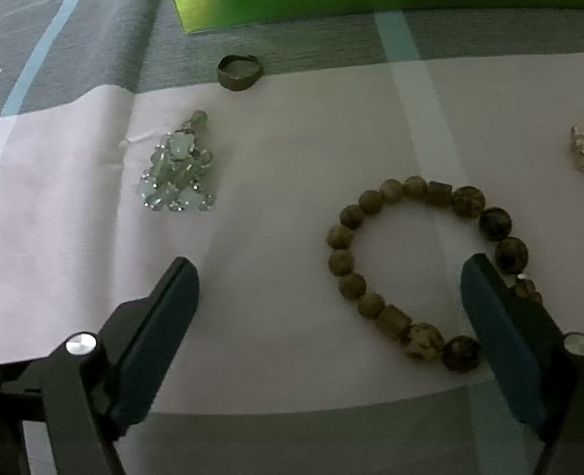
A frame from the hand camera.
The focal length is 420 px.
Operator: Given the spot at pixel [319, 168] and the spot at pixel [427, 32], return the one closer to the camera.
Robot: spot at pixel [319, 168]
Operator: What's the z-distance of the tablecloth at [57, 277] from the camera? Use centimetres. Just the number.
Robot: 13.6
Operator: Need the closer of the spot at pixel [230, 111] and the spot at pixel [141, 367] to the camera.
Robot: spot at pixel [141, 367]
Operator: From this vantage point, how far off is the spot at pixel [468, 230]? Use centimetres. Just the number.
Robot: 12.9
